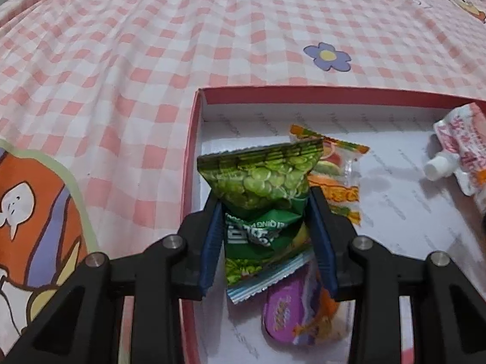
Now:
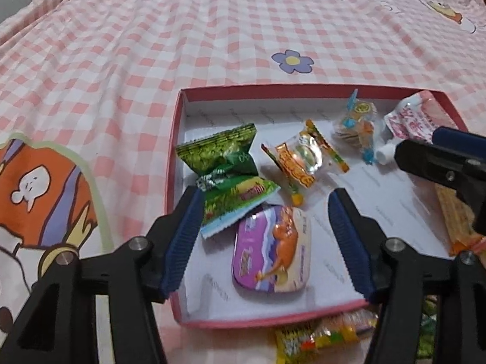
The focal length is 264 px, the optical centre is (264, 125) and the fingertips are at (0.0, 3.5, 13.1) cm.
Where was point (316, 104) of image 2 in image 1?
[360, 111]
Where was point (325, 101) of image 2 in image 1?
[373, 109]
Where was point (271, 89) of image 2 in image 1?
[310, 92]
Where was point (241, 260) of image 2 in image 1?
[275, 312]
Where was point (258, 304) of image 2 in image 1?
[294, 360]
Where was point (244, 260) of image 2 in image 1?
[280, 311]
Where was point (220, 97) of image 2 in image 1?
[248, 99]
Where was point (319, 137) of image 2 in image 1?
[364, 150]
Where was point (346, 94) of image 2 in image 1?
[397, 101]
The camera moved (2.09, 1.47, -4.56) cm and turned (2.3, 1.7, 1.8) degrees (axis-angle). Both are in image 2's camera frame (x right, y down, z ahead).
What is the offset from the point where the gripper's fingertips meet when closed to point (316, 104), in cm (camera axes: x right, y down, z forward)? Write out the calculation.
Match in image 1: (360, 111)
Lens distortion: too large to triangulate
Depth by eye ≈ 23.9 cm
Right of the camera = (x - centre x) × depth / focal length = (316 - 264) × 23.9 / 264 = 4.7 cm
Down from the camera = (y - centre y) × depth / focal length = (104 - 125) × 23.9 / 264 = -1.9 cm
From the fingertips = (right, down, depth) - fingertips = (4.7, -1.9, 23.9) - (0.0, 3.5, 13.1) = (4.7, -5.4, 10.8) cm
Between the fingers? no
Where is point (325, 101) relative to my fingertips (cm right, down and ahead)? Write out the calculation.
Match in image 1: (373, 109)
Lens distortion: too large to triangulate
Depth by eye ≈ 23.8 cm
Right of the camera ≈ 5.7 cm
Down from the camera ≈ -2.2 cm
From the fingertips = (right, down, depth) - fingertips = (5.7, -2.2, 23.8) - (0.0, 3.5, 13.1) = (5.7, -5.7, 10.7) cm
Between the fingers? no
